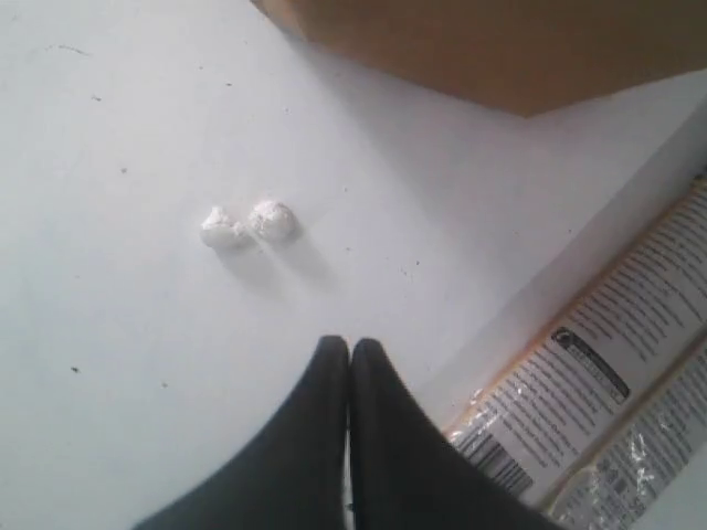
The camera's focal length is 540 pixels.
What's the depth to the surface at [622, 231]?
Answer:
0.27m
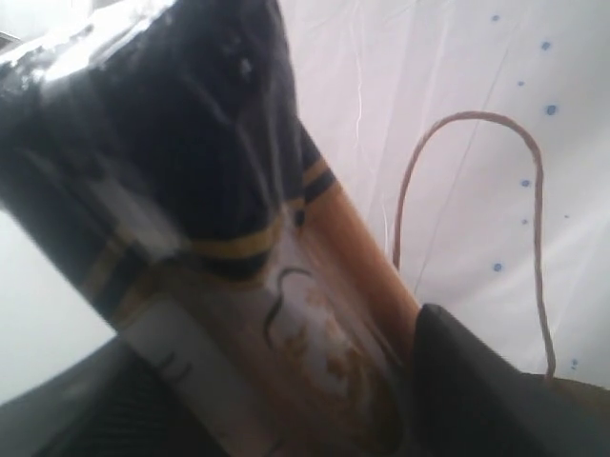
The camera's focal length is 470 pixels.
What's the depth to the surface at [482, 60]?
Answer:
0.49m
